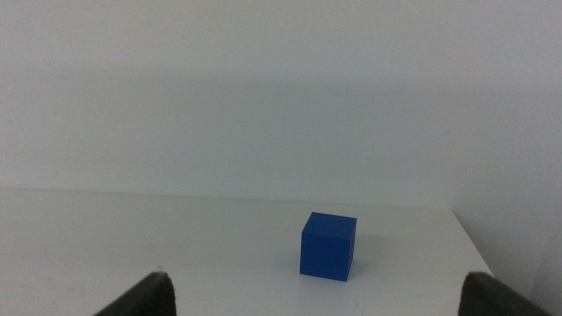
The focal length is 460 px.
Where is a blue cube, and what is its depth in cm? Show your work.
Pixel: (328, 245)
Edge pixels: (322, 277), (331, 215)
Apparent size = √((331 - 322)² + (277 - 215)²) = 63 px
True size ≈ 6.7 cm
Depth = focal length × true size / apparent size = 460 × 6.7 / 63 = 48.9 cm
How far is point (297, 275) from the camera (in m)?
0.484
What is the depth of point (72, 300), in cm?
43.3
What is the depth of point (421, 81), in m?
0.589
